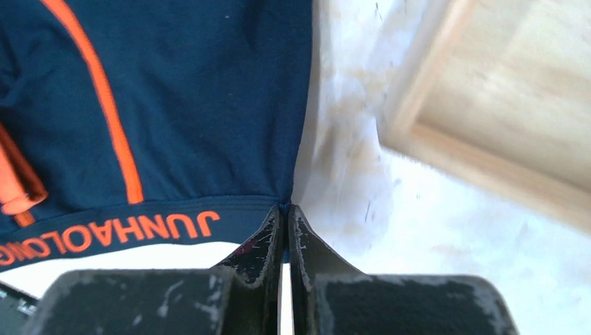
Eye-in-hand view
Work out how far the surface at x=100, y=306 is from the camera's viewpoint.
It's about 31 millimetres away.
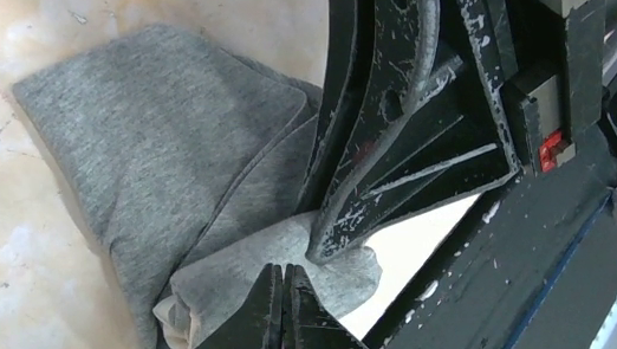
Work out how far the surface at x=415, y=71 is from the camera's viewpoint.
It's about 126 millimetres away.
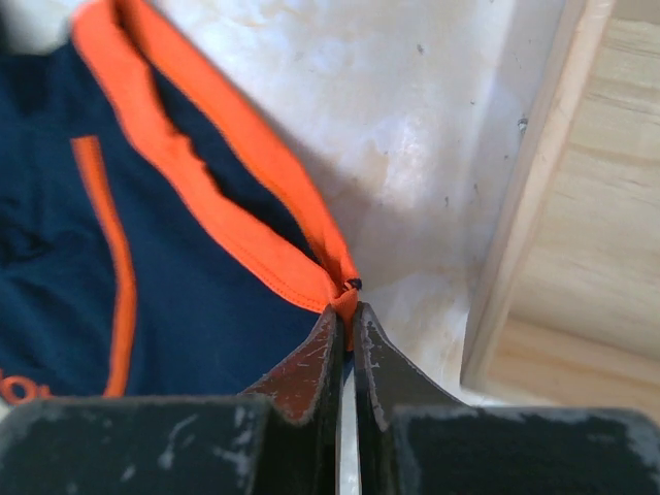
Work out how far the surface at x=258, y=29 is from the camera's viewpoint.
It's about 169 millimetres away.
